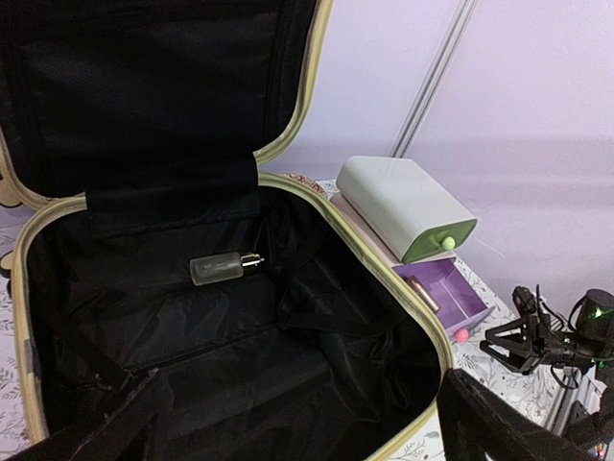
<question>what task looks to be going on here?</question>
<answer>Probably packing or unpacking small items</answer>
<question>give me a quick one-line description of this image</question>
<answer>An open black-lined suitcase with a small clear bottle inside, next to a little white and purple drawer unit, with a black robotic hand at the right.</answer>
<question>How far must the jaws travel forward to reach the level of the small frosted bottle at (223, 269)? Report lengths in centimeters.</question>
<answer>30.6 cm</answer>
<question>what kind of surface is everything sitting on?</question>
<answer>A white surface with a small floral pattern.</answer>
<question>How should I move, left or right, to get my gripper in line with the small frosted bottle at (223, 269)?</question>
<answer>Left</answer>
